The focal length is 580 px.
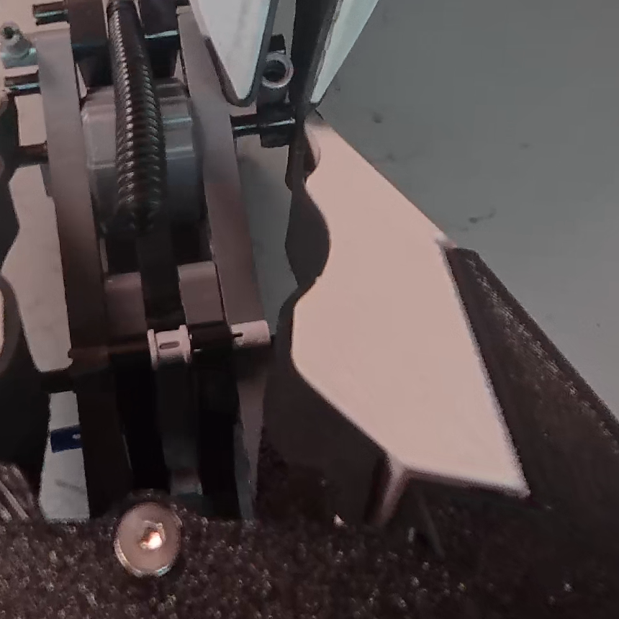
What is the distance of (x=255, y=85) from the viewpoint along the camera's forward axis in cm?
11.1

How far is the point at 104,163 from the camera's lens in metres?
0.110

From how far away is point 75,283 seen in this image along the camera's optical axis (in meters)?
0.114

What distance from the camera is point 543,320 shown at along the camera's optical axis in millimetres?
194

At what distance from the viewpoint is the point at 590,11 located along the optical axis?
205 mm

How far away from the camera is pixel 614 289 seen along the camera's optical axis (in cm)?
20.1

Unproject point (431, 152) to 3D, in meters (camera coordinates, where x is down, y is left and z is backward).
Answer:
(-0.050, -0.036, -0.188)

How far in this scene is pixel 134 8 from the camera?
0.111 metres

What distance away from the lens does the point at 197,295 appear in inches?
4.78

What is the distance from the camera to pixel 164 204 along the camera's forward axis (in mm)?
117

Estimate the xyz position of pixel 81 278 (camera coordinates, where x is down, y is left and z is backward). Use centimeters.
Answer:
(-0.6, 4.7, -11.4)
